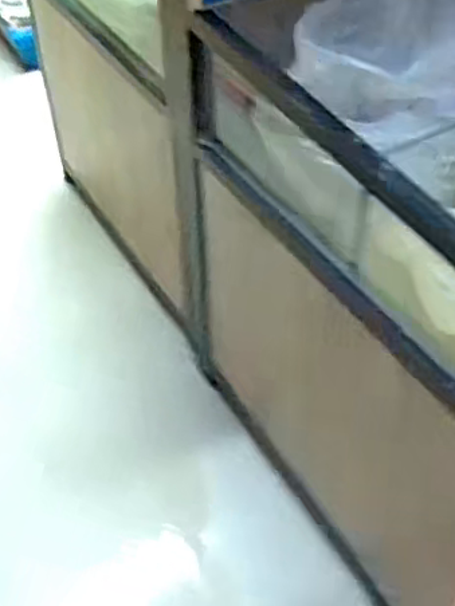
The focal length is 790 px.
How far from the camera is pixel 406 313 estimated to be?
926mm

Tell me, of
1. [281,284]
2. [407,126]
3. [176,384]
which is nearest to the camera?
[407,126]

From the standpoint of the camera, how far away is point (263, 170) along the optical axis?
3.792ft

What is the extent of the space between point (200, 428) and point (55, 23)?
905mm

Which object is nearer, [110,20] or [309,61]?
[309,61]

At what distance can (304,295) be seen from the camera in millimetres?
1335

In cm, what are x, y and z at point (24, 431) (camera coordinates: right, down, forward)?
(-39.5, 24.6, 160.6)

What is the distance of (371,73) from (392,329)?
309 millimetres

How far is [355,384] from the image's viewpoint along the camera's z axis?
1448mm

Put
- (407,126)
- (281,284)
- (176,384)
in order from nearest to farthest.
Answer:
(407,126), (281,284), (176,384)

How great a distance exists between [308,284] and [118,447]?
1.885 ft

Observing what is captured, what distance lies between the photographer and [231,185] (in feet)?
3.841

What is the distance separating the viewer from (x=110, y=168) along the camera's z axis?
1.675 m

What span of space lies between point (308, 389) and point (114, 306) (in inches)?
17.24

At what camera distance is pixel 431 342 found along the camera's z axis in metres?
0.905

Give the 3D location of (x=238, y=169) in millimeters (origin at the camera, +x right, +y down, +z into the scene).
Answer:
(18, -206, 1188)

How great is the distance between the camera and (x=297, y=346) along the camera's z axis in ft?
4.650

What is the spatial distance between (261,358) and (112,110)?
0.567 meters

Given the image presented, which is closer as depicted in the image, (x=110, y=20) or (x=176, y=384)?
(x=110, y=20)

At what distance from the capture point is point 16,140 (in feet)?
7.022

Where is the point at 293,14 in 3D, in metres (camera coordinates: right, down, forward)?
(0.103, -0.449, 1.174)

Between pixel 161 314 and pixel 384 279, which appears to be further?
pixel 161 314

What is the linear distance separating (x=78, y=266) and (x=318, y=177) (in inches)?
28.40
